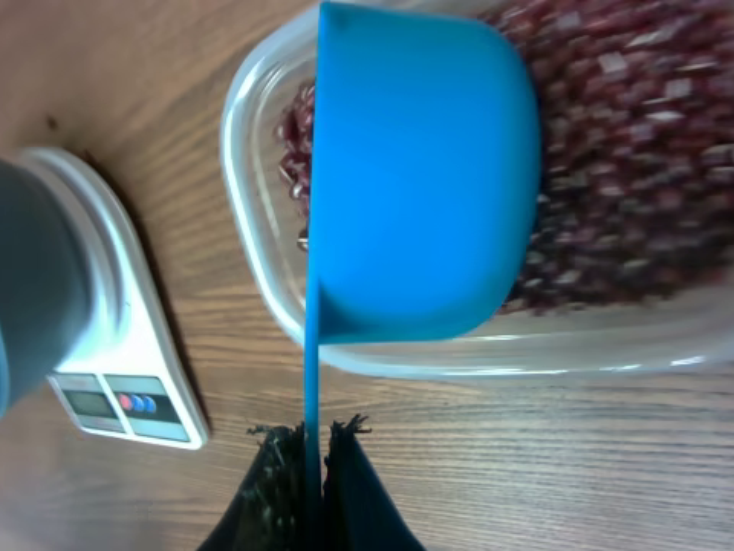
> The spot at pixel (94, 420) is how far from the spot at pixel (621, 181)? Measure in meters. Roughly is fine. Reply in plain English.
Straight-line distance, the spot at pixel (621, 181) to the spot at pixel (94, 420): 0.40 m.
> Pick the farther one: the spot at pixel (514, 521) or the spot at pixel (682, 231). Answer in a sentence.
Comparing the spot at pixel (682, 231) and the spot at pixel (514, 521), the more distant object is the spot at pixel (514, 521).
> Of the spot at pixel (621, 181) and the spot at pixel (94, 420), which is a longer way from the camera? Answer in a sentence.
Depth comparison of the spot at pixel (621, 181) and the spot at pixel (94, 420): the farther is the spot at pixel (94, 420).
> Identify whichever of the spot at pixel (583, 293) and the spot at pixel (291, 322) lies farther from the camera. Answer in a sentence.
Comparing the spot at pixel (583, 293) with the spot at pixel (291, 322), the object at greater depth is the spot at pixel (291, 322).
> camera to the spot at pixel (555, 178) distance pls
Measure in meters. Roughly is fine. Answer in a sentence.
The spot at pixel (555, 178) is at a depth of 0.15 m.
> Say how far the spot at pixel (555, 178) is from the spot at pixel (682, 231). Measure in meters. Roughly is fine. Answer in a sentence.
Going straight from the spot at pixel (555, 178) to the spot at pixel (682, 231) covers 0.03 m.
